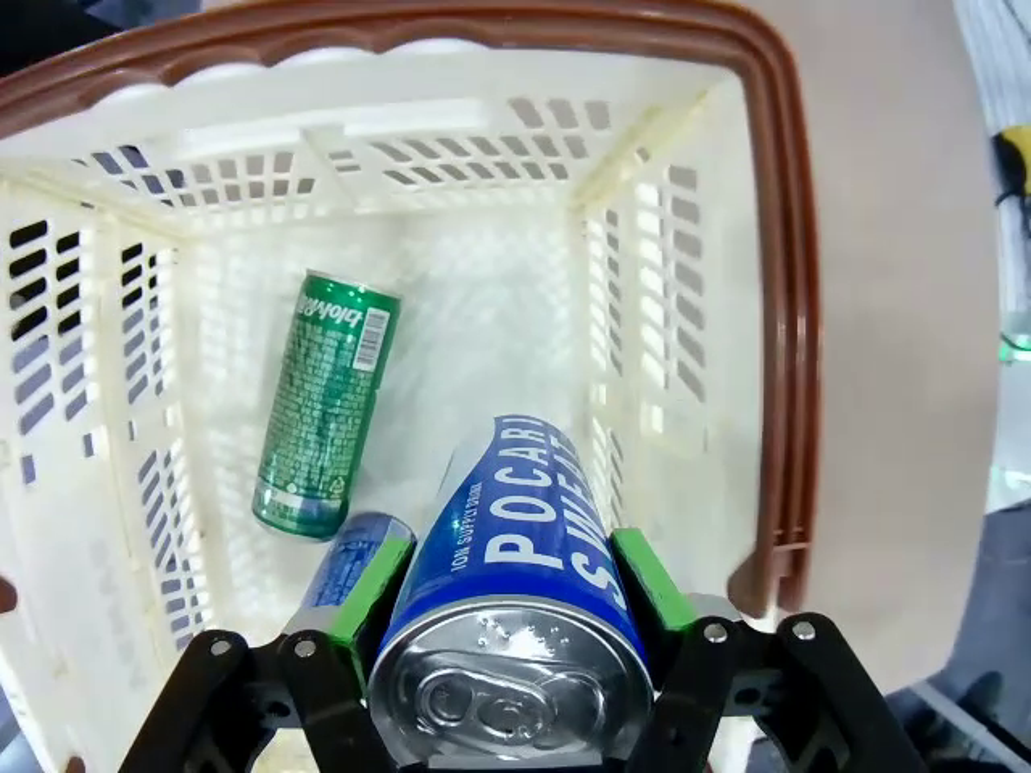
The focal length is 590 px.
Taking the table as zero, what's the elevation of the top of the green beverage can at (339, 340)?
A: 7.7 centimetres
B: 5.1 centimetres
B
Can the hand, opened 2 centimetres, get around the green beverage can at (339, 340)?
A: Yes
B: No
B
